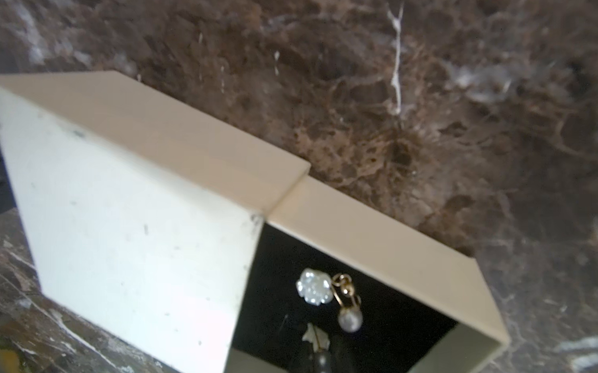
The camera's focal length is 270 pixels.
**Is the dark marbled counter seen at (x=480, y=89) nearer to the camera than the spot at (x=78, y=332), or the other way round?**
The dark marbled counter seen at (x=480, y=89)

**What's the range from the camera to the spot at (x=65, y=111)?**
Approx. 7.5 centimeters

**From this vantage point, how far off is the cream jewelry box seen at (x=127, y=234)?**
Approx. 8.0 centimeters

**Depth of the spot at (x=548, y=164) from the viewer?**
Approx. 7.0 centimeters

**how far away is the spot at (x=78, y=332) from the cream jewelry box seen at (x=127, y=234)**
Approx. 18.2 centimeters

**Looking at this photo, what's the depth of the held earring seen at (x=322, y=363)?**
Approx. 8.4 centimeters

